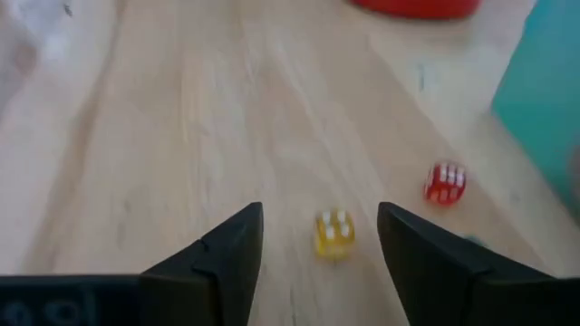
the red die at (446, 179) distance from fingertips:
61 mm
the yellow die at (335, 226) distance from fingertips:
8 mm
